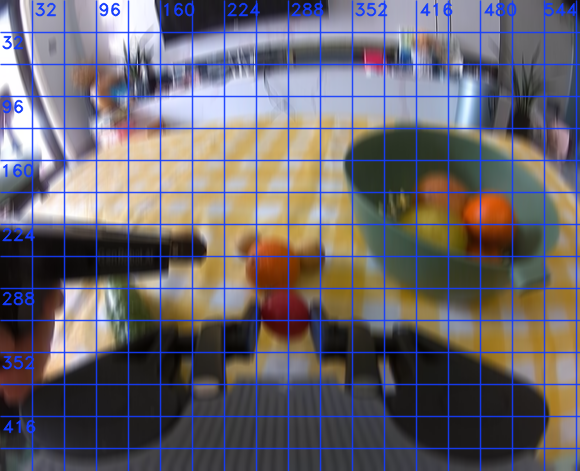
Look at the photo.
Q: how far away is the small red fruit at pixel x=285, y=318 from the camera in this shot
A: 12.6 cm
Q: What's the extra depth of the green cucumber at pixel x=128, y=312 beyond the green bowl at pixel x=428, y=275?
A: 2.8 cm
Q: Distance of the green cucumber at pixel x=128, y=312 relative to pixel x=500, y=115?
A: 200.1 cm
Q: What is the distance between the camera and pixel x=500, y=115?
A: 117.5 cm
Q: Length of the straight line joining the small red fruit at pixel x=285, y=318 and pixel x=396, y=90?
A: 168.9 cm
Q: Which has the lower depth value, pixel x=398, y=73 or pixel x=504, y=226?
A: pixel x=504, y=226
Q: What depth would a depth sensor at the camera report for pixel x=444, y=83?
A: 121.1 cm
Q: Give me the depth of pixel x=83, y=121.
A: 200.2 cm
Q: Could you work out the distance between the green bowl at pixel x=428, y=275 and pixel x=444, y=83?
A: 167.9 cm
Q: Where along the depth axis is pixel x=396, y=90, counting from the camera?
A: 134.9 cm
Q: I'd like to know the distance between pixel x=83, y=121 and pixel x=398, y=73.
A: 286.1 cm
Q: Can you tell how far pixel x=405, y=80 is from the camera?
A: 128.7 cm
